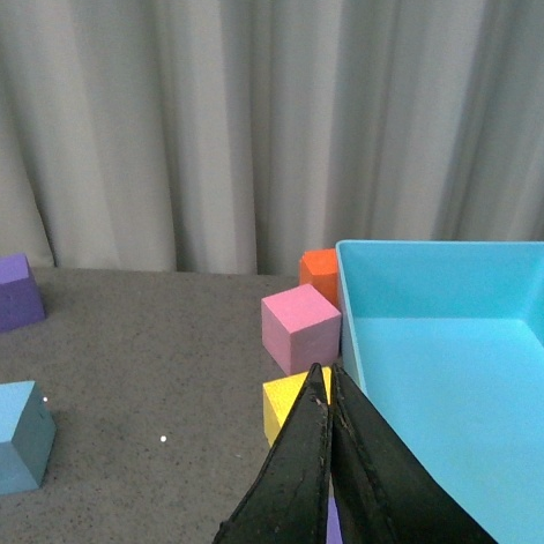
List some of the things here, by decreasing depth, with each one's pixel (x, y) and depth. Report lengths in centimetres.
orange cube: [317, 268], 51.9 cm
pink cube: [300, 328], 43.2 cm
yellow cube: [280, 395], 35.9 cm

